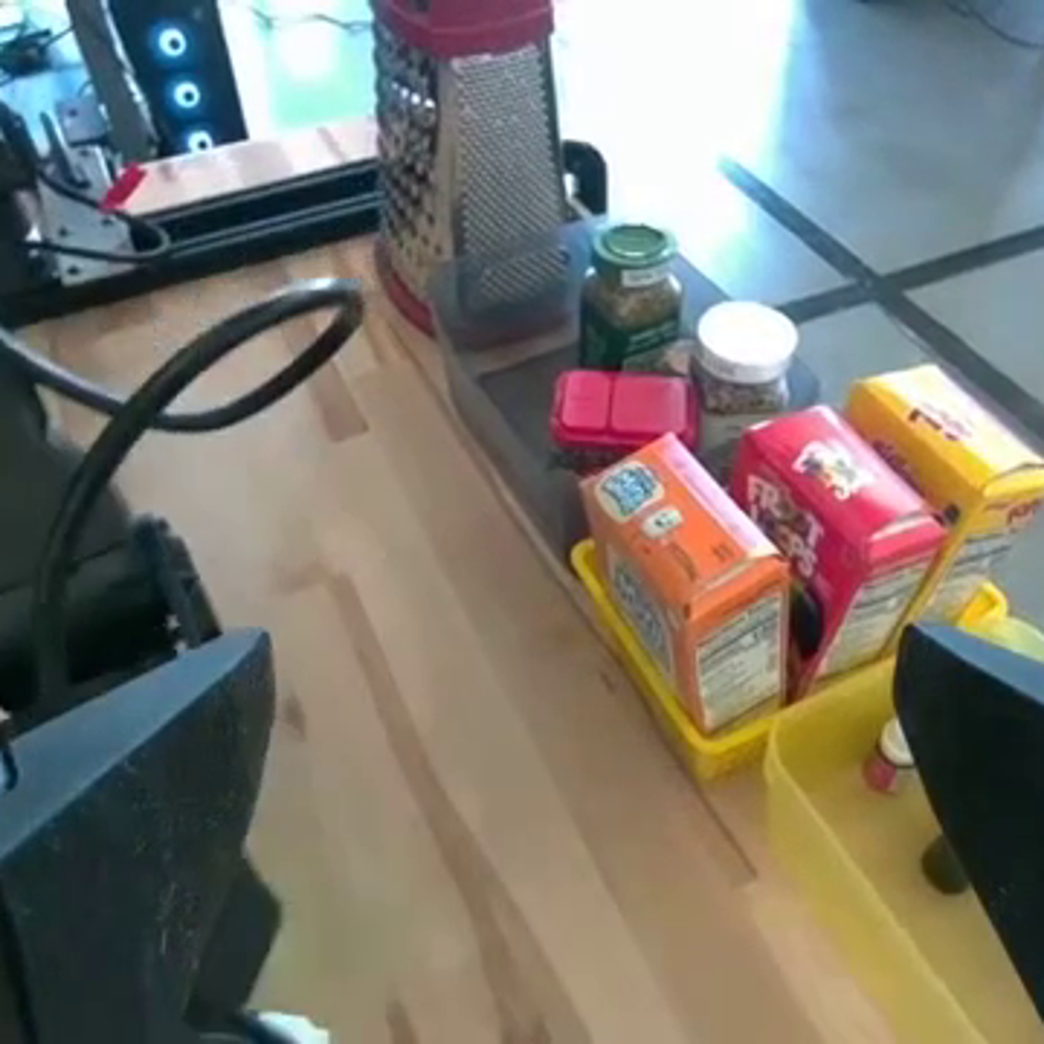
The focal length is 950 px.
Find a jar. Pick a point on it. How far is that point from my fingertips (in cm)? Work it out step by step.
Where the fingertips would meet: at (609, 677), depth: about 10.9 cm
Jar: at (630, 285), depth: about 47.5 cm
Ahead = object depth - fingertip depth = 47.5 - 10.9 = 36.6 cm
Right of the fingertips: about 4.6 cm
Down from the fingertips: about -13.5 cm
Total distance = sqrt(ahead^2 + right^2 + down^2) = sqrt(36.6^2 + 4.6^2 + (-13.5)^2) = 39.3 cm
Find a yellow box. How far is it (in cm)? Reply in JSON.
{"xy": [972, 468], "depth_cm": 34.0}
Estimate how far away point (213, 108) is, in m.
2.197
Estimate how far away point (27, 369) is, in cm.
28.5
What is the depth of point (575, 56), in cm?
295.3
